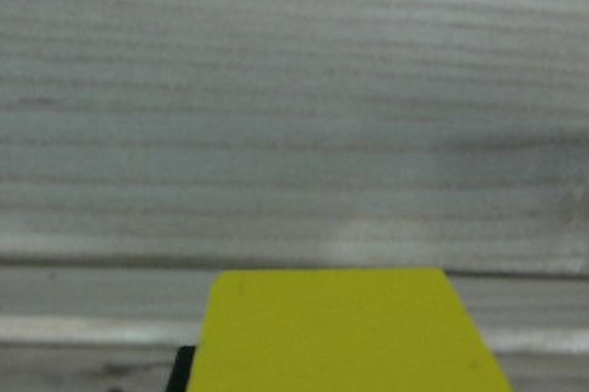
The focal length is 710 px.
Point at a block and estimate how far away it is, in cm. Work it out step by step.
Pixel: (347, 379)
Edges: (189, 380), (505, 380)
Size in the image = 505 - 189 = 316 px
Physical size ≈ 5.3 cm
Depth = focal length × physical size / size in the image = 710 × 5.3 / 316 = 11.9 cm
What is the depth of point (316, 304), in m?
0.141
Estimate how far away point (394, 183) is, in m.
0.240
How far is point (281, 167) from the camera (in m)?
0.237
